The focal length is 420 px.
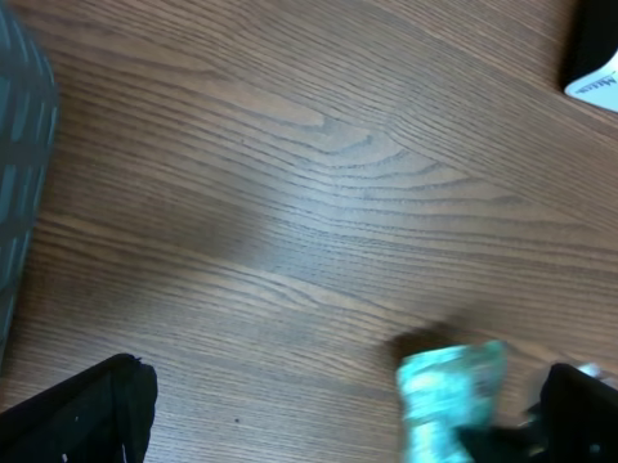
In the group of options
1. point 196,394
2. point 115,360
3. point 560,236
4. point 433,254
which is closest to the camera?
point 115,360

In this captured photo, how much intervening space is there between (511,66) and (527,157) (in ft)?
0.253

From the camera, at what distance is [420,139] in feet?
1.063

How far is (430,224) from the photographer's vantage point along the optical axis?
33.4 cm

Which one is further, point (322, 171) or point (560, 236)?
point (560, 236)

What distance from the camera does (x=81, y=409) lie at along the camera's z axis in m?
0.078

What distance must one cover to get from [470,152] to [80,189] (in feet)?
0.942

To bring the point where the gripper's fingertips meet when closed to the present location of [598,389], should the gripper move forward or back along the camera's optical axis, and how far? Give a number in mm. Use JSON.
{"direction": "back", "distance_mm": 20}

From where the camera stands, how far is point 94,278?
0.952 ft

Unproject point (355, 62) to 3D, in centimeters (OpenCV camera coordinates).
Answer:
(3.5, -12.5, 30.7)

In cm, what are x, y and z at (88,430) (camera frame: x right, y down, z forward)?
(-4.1, 3.7, 8.1)

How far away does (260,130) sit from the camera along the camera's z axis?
0.300 metres

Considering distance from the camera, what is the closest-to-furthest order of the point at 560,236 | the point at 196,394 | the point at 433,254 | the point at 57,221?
1. the point at 57,221
2. the point at 196,394
3. the point at 433,254
4. the point at 560,236

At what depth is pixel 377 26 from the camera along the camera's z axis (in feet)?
1.007

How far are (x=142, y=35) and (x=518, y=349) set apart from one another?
39.0cm

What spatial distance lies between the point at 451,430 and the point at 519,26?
0.336m

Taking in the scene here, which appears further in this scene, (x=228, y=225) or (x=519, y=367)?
(x=519, y=367)

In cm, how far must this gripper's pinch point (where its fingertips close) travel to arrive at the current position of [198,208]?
22.5

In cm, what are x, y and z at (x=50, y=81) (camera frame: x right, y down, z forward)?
(-15.0, -8.7, 25.5)

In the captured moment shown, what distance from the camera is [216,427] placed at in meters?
0.320

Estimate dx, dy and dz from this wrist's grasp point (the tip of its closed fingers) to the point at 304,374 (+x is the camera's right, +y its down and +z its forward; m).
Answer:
(-0.010, 0.078, 0.234)

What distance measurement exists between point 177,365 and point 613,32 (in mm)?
404

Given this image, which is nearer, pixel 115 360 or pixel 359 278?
pixel 115 360

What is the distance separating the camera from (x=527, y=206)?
0.351 m

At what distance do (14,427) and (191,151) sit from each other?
0.245 m

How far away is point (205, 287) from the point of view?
0.305m

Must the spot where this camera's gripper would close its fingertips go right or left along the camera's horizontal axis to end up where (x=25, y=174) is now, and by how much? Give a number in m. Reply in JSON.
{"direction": "left", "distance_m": 0.153}
